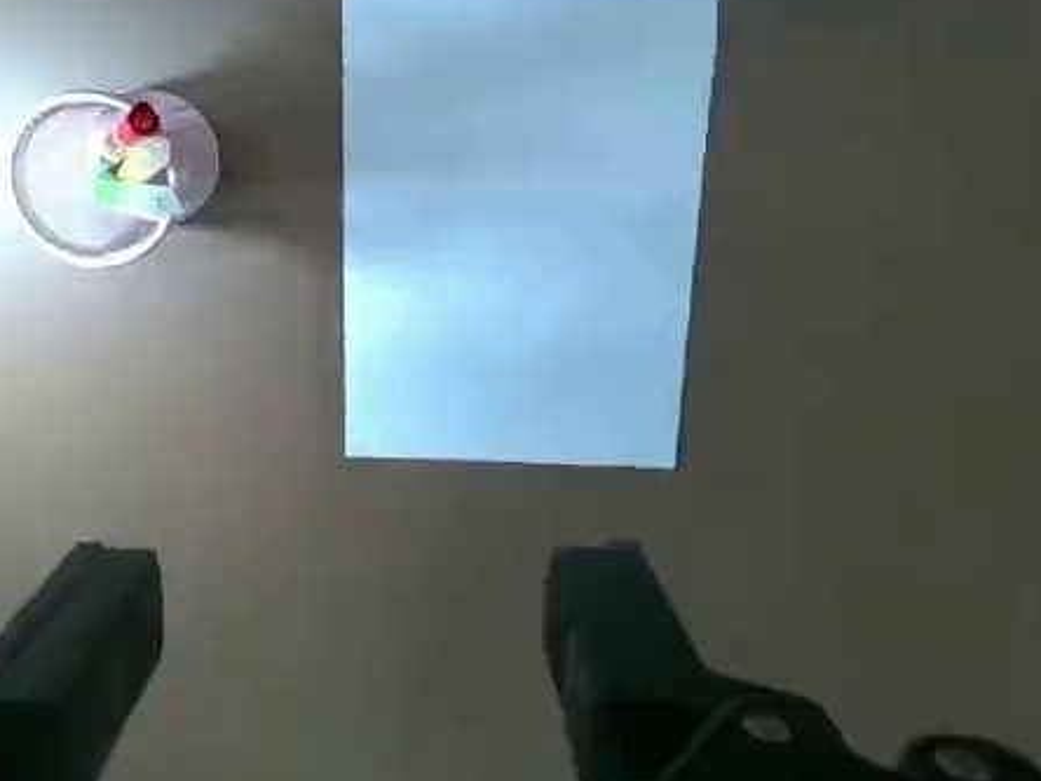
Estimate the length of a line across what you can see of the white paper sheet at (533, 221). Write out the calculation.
Real size ≈ 20.9 cm
Opposite edges: (345, 219), (694, 224)
Size in the image = √((694 − 345)² + (224 − 219)²) = 349 px
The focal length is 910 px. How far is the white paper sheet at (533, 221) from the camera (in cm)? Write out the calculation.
Distance from the camera = focal length × real size / size in the image = 910 × 20.9 / 349 = 54.5 cm
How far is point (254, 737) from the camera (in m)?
0.645
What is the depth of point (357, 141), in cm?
53.8
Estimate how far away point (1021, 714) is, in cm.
61.4
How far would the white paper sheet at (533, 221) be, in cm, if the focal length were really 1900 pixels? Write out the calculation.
Distance from the camera = focal length × real size / size in the image = 1900 × 20.9 / 349 = 113.8 cm
